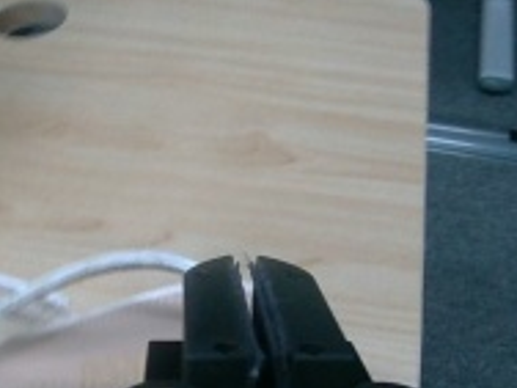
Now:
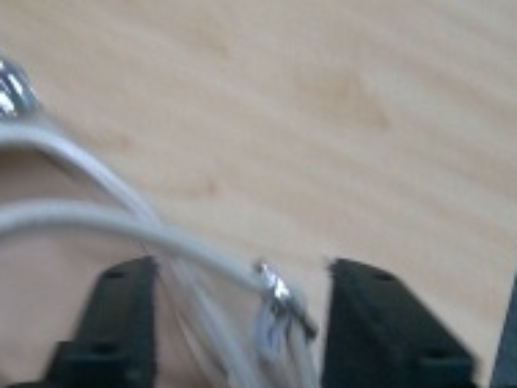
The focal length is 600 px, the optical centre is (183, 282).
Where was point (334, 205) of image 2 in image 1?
[264, 222]
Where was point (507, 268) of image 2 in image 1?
[415, 229]
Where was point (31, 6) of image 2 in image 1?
[15, 156]
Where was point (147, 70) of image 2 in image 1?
[104, 173]
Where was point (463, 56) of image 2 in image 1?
[343, 98]
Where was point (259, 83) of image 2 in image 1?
[189, 159]
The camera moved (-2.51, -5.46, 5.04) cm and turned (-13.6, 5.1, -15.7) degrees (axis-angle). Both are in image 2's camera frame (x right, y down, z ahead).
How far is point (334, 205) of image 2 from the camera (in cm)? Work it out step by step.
Same point in image 1: (264, 222)
Lens distortion: small
Corrected for the turn = (264, 222) rotated by (13.6, -5.1, 15.7) degrees = (247, 93)
Shift in y = 93 - 205 = -112 px
Pixels from centre = 93 - 282 = -189 px
Depth = (focal length * move down - pixels from centre * move ahead) / shift = (600 * (-5.46) - (-189) * 5.04) / (-112) = (-3276 - (-952.56)) / (-112) = -2323.44 / (-112) = 20.7 cm
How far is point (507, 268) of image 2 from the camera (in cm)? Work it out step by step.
Same point in image 1: (415, 229)
Lens distortion: small
Corrected for the turn = (415, 229) rotated by (13.6, -5.1, 15.7) degrees = (388, 145)
Shift in y = 145 - 268 = -123 px
Pixels from centre = 145 - 282 = -137 px
Depth = (focal length * move down - pixels from centre * move ahead) / shift = (600 * (-5.46) - (-137) * 5.04) / (-123) = (-3276 - (-690.48)) / (-123) = -2585.52 / (-123) = 21.0 cm
